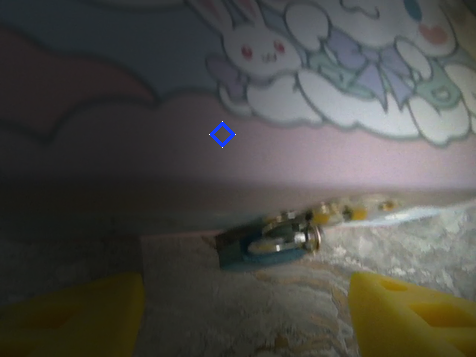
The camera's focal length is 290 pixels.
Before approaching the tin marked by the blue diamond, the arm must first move 0.004 m left and 0.060 m up.
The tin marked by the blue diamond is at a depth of 0.040 m.
